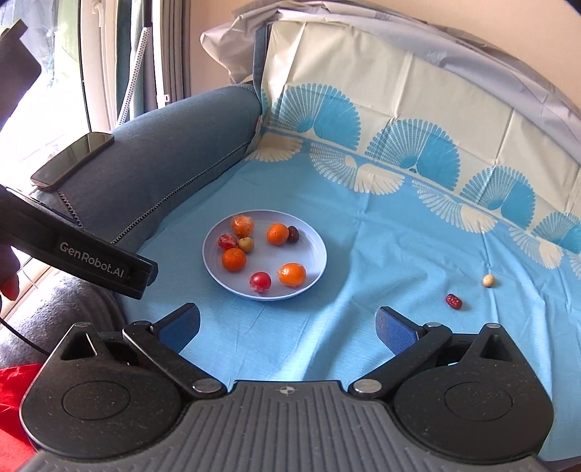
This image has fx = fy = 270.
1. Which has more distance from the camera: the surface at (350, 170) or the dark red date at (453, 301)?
The surface at (350, 170).
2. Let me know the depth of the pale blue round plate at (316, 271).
About 418mm.
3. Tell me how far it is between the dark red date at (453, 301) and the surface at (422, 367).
About 413mm.
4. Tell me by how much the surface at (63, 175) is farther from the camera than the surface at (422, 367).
About 224mm.
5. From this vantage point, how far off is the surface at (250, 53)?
About 686mm.
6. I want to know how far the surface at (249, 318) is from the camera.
About 363mm.
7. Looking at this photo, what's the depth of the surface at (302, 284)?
About 404mm.
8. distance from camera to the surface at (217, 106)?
About 594mm.
